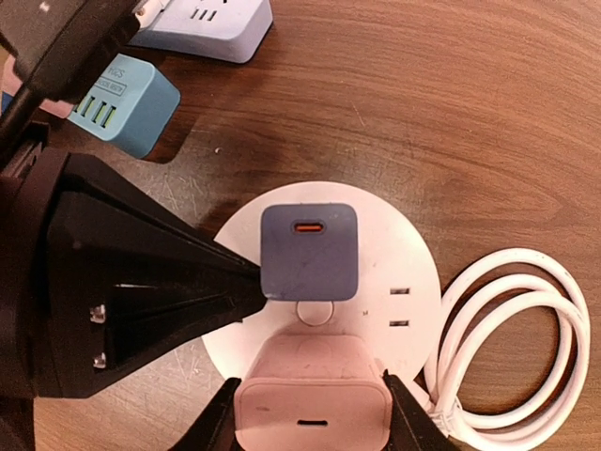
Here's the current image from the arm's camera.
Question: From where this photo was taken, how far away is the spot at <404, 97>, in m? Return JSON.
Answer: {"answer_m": 0.157}

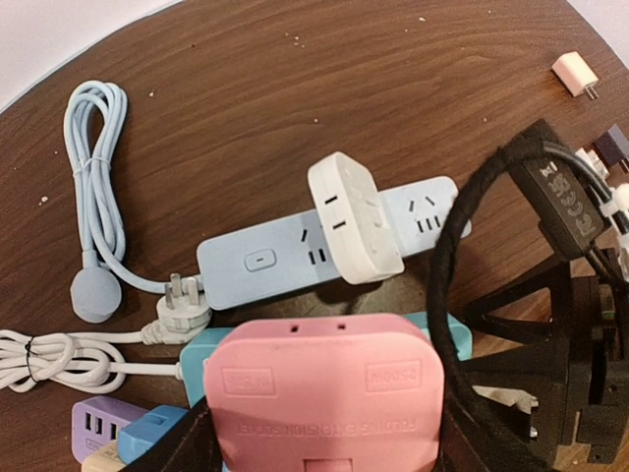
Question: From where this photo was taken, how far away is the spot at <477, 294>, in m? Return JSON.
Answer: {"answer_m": 0.219}

